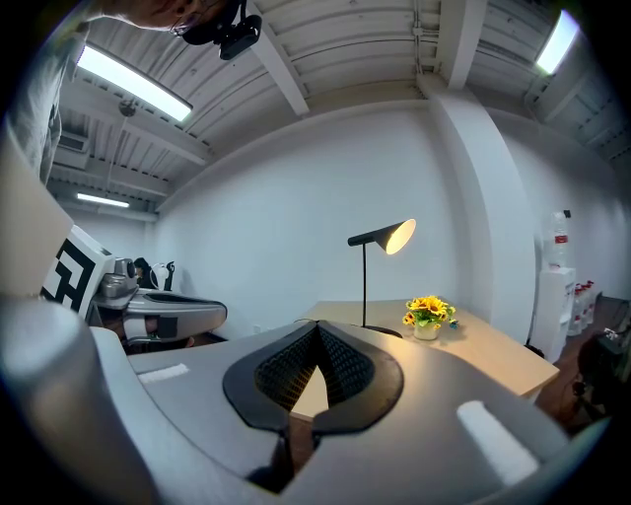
[request] From where the camera stands, is the lamp at x=385, y=237 or point x=283, y=296 closer?
(A) point x=283, y=296
(B) the lamp at x=385, y=237
[reply] (B)
[request] I'd like the distance from the camera to point x=380, y=255.
(A) 1.095 m
(B) 0.583 m
(C) 0.310 m
[reply] (A)
[request] Can you measure the lamp at x=385, y=237 to point x=251, y=252?
(A) 2.538 m
(B) 0.436 m
(C) 0.785 m
(D) 1.411 m
[reply] (D)
[request] Between point x=239, y=207 and point x=283, y=296, what's the distance?
(A) 0.609 m
(B) 1.152 m
[reply] (B)
[request] Work out how far point x=251, y=252 is from the camera's viewpoint.
(A) 6.346 m
(B) 2.460 m
(C) 1.532 m
(D) 3.951 m
[reply] (C)
[request] Camera-wise, point x=239, y=207 or point x=443, y=238, which is closer?
(A) point x=239, y=207
(B) point x=443, y=238
[reply] (B)
[request] Estimate how far from the lens point x=407, y=260 is.
(A) 2.032 m
(B) 1.022 m
[reply] (B)
